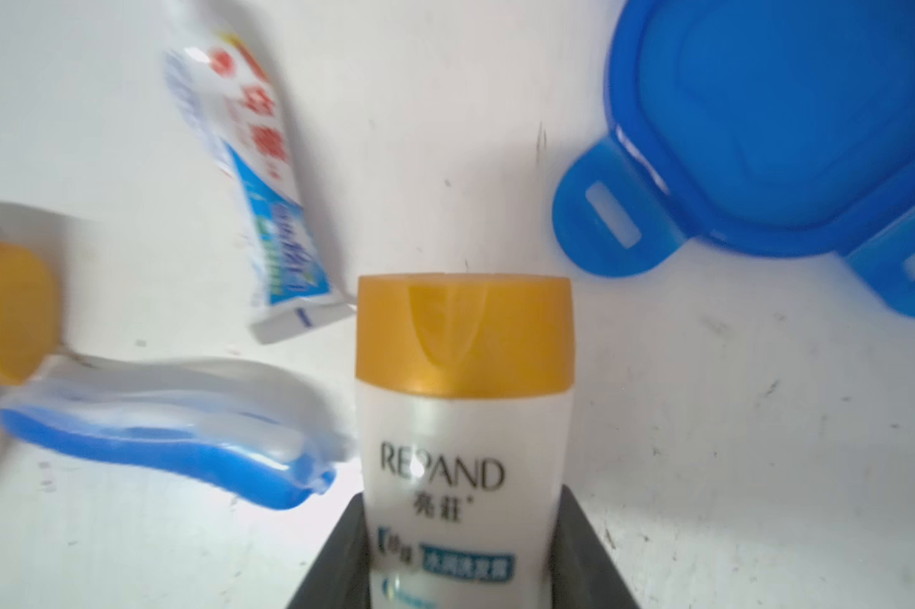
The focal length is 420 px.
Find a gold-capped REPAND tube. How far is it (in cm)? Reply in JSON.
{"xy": [461, 402], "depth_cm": 6.2}
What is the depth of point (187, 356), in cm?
13.8
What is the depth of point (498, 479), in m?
0.063
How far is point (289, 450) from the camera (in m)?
0.122
